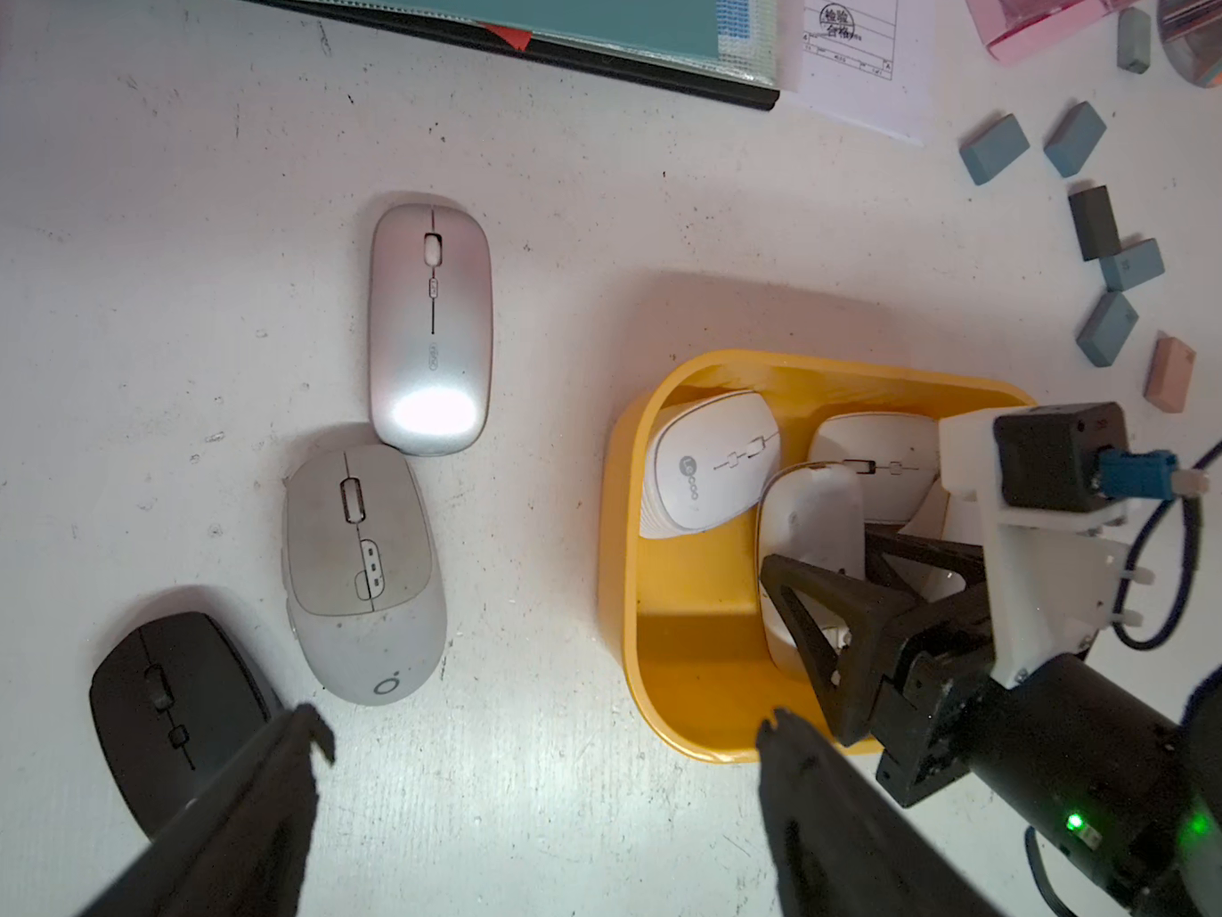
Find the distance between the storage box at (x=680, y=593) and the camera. 318 millimetres
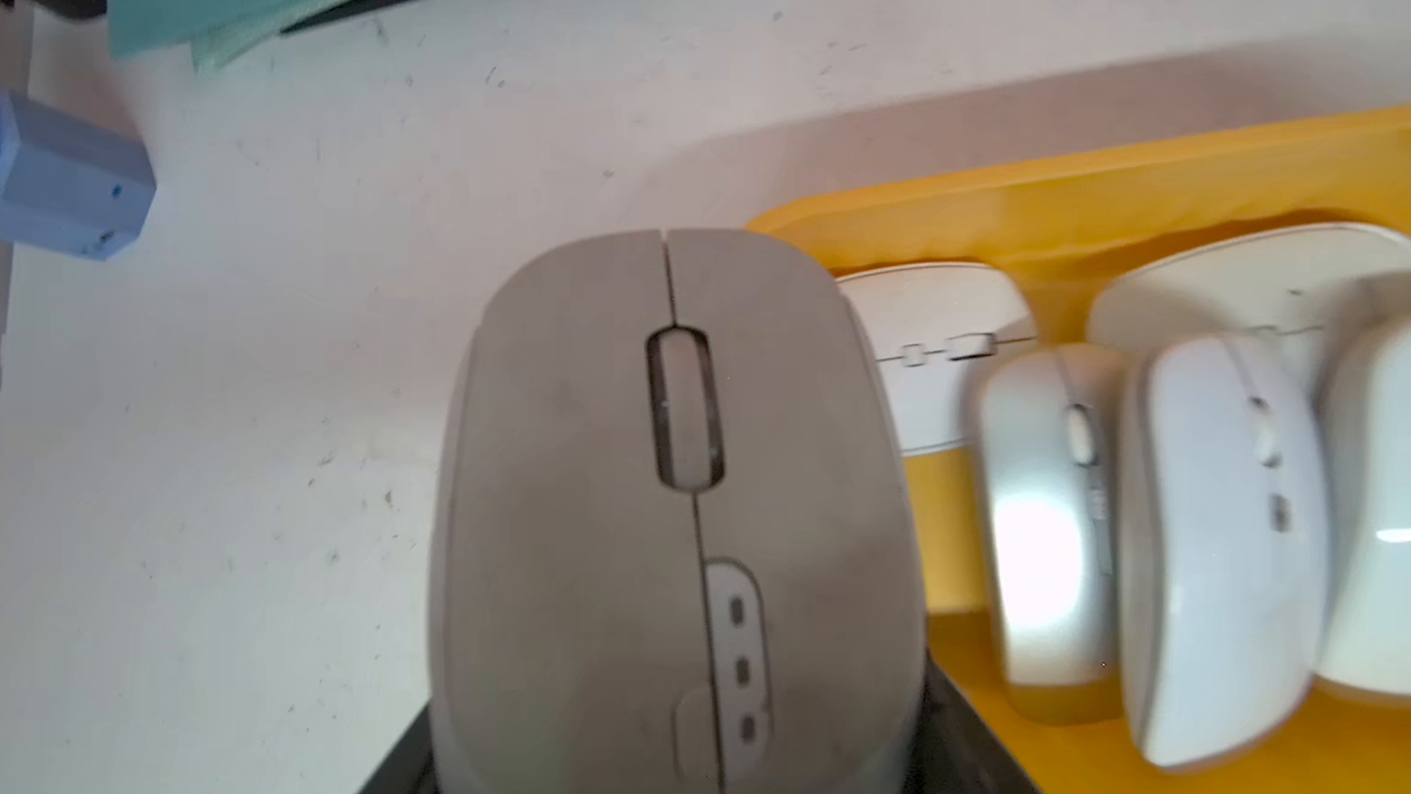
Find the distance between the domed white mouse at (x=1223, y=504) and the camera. 150 millimetres
